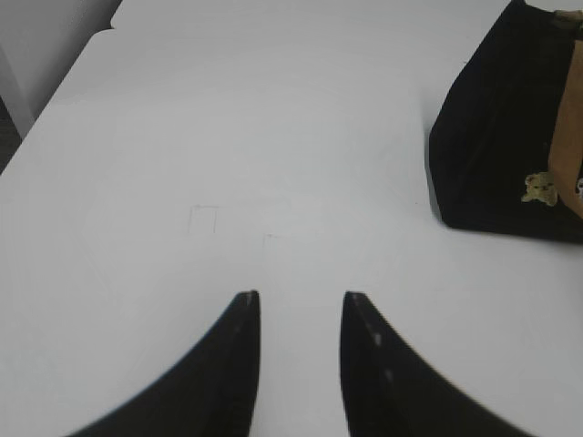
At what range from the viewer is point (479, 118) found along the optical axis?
0.388 meters

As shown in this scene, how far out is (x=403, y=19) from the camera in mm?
716

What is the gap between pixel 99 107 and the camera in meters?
0.539

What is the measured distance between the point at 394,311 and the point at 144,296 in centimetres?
20.5

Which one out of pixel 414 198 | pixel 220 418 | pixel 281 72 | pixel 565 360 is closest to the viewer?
pixel 220 418

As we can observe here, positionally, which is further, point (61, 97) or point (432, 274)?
point (61, 97)

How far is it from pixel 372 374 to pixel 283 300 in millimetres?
290

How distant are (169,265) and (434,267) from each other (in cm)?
23.1

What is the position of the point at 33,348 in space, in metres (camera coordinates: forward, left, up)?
(0.335, 0.194, -0.106)

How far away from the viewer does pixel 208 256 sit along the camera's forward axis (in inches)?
15.60

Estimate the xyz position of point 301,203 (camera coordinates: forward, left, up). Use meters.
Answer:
(0.442, -0.008, 0.002)

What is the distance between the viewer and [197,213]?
1.410ft

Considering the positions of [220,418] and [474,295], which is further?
[474,295]

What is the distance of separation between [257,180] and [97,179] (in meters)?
0.161

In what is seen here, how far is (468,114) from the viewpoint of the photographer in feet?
1.338

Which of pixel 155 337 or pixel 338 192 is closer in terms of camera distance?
pixel 155 337

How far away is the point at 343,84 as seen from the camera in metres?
0.587

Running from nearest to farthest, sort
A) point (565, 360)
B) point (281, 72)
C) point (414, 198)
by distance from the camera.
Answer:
point (565, 360) < point (414, 198) < point (281, 72)

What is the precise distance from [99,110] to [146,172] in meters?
0.130

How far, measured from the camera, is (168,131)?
51.3 centimetres

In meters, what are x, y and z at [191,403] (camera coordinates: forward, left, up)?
(0.069, 0.016, -0.030)

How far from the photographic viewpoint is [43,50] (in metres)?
0.538

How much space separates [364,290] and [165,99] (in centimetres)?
34.7
